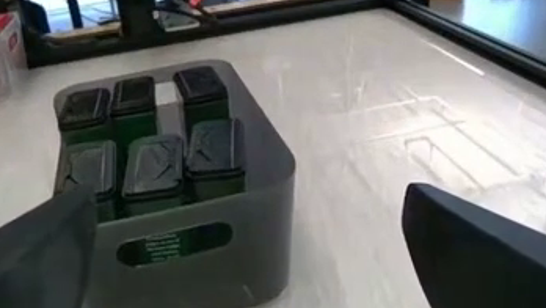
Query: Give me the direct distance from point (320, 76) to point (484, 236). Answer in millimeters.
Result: about 497 millimeters
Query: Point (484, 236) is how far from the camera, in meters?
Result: about 0.088 meters
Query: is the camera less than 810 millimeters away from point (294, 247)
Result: yes
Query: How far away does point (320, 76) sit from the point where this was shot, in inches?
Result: about 22.6 inches
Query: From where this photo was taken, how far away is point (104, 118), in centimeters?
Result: about 32.5 centimeters
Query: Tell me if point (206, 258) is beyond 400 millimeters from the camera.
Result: no
